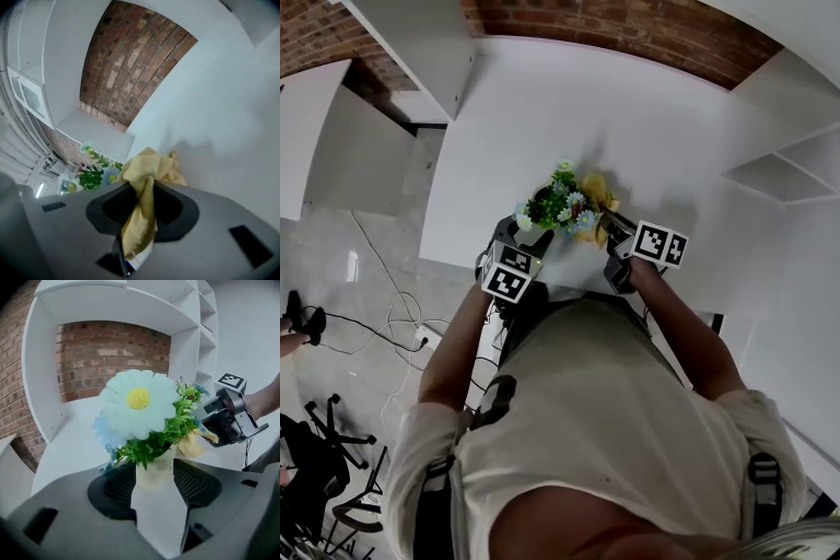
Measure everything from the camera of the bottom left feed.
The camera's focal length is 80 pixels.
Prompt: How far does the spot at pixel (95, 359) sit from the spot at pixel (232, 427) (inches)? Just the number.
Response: 26.3

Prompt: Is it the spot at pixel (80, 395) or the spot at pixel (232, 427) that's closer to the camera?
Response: spot at pixel (232, 427)

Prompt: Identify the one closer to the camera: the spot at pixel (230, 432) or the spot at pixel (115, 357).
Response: spot at pixel (230, 432)

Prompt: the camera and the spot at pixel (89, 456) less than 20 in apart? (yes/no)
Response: yes

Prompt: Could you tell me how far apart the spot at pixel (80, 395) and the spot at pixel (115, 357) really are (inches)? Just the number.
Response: 12.8

